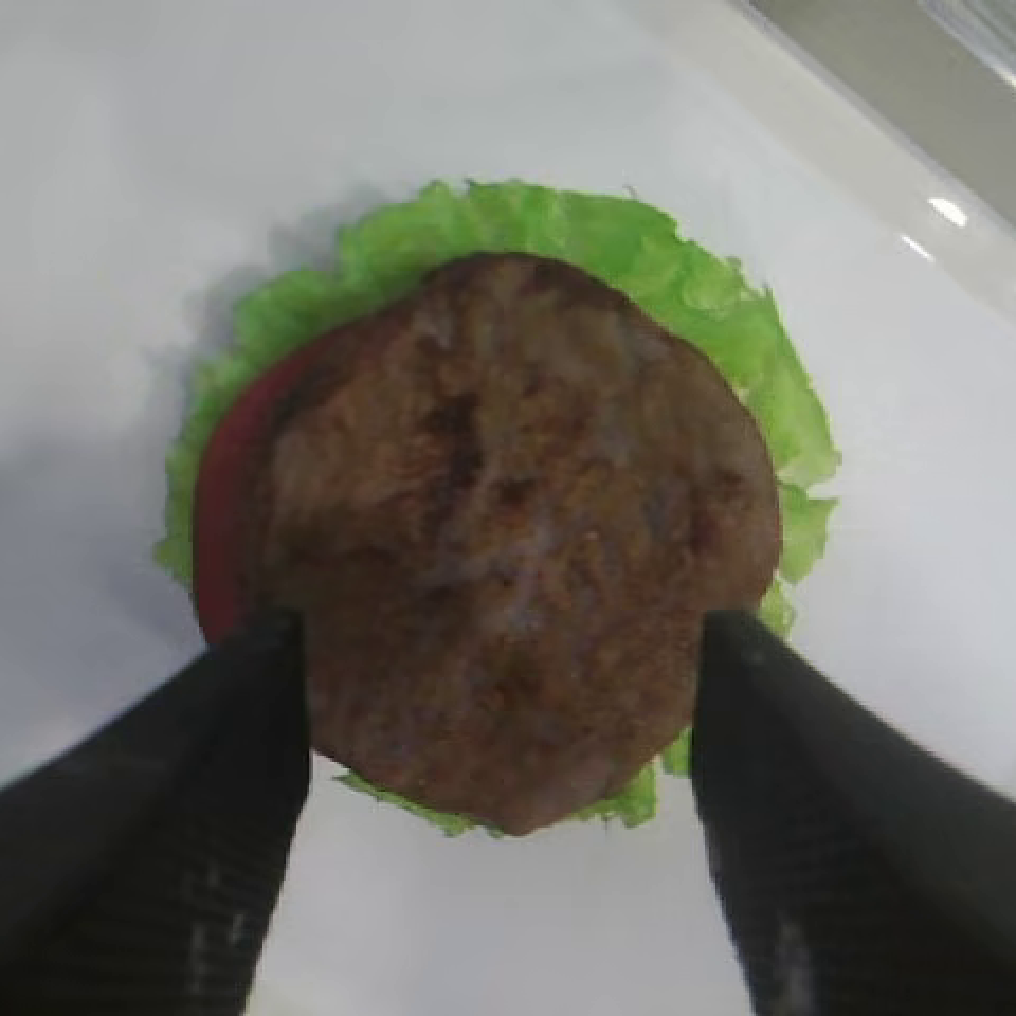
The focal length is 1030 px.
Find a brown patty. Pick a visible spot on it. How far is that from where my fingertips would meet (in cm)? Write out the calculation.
Where the fingertips would meet: at (506, 687), depth ≈ 12.2 cm
Brown patty: at (515, 485), depth ≈ 16.6 cm
Forward = object depth - fingertip depth = 16.6 - 12.2 = 4.4 cm
Right of the fingertips ≈ 0.1 cm
Down from the fingertips ≈ -2.4 cm
Distance = sqrt(forward^2 + right^2 + down^2) = sqrt(4.4^2 + 0.1^2 + (-2.4)^2) = 5.0 cm
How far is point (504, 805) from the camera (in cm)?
17.5
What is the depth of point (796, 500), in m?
0.190
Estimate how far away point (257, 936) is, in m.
0.104
